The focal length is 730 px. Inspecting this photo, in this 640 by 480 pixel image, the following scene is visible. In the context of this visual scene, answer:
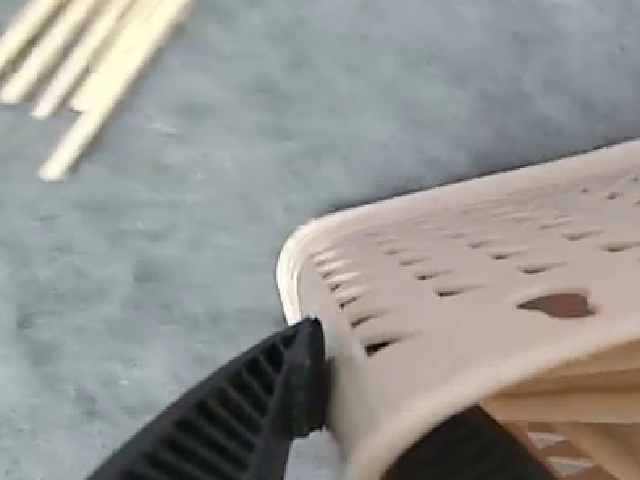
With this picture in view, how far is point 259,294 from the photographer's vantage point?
0.835 ft

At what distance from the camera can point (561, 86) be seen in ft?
0.81

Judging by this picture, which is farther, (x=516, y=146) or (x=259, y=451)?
(x=516, y=146)

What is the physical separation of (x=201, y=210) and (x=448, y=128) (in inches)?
3.52

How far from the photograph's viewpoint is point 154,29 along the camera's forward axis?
0.811 ft

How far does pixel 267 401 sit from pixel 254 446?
1.1 cm

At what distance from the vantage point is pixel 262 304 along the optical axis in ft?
0.84

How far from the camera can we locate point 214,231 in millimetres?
253

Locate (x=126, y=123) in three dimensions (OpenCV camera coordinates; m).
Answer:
(-0.064, -0.039, 0.250)

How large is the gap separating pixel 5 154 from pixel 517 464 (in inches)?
8.32

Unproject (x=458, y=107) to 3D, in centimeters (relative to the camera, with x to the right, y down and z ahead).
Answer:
(4.8, -4.6, 24.9)

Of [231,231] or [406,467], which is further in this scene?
[231,231]

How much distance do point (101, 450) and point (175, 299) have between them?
0.188ft

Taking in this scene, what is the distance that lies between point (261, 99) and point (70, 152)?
6.5cm

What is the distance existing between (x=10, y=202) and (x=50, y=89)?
0.130 feet

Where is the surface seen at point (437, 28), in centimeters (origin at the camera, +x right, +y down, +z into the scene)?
(4.0, -7.3, 24.7)

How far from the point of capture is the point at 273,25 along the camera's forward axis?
0.25 metres

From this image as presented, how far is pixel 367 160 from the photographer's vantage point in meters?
0.25

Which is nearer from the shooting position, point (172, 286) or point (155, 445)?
point (155, 445)

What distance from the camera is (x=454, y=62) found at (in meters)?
0.25

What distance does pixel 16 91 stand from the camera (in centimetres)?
24.9
